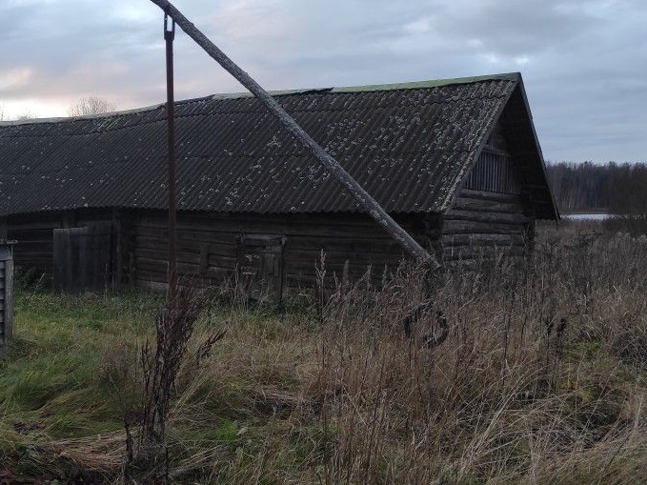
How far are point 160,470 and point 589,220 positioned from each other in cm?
3608

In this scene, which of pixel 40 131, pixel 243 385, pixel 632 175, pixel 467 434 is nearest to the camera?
pixel 467 434

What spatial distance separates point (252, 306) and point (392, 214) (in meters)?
3.01

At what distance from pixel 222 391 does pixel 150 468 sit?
48.2 inches

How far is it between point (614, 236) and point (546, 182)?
6.61 metres

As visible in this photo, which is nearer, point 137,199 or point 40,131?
point 137,199

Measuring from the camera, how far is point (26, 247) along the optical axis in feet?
52.5

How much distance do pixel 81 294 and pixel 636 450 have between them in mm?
12059

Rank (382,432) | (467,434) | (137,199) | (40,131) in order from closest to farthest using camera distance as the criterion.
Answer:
1. (382,432)
2. (467,434)
3. (137,199)
4. (40,131)

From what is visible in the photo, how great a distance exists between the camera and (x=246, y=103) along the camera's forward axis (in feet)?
56.5

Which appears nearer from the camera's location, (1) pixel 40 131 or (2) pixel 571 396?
(2) pixel 571 396

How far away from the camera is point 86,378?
5540 millimetres

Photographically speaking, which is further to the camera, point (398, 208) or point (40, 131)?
point (40, 131)

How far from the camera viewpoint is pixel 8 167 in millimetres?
17984

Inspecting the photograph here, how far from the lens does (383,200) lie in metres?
11.9

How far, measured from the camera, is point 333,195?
1263 centimetres

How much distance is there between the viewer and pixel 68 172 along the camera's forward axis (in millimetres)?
16721

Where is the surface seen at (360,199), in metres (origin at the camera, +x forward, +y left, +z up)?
(8.16, -0.42, 0.51)

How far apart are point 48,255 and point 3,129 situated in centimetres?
747

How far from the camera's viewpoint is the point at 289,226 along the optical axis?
1317cm

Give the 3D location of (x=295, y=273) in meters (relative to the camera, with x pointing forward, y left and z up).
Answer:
(13.05, 0.55, -0.60)

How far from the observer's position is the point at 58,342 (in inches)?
320

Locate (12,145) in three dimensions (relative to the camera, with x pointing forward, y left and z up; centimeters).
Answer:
(1940, 923, 290)
